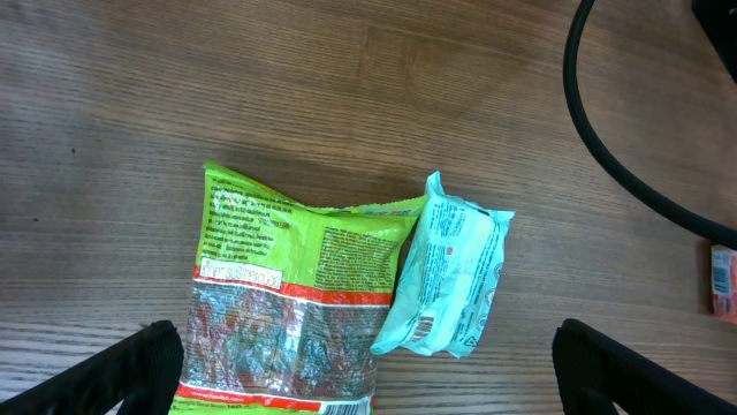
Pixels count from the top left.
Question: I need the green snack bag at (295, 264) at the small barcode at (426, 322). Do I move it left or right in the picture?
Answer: right

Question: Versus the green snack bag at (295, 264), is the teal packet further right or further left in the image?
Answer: right

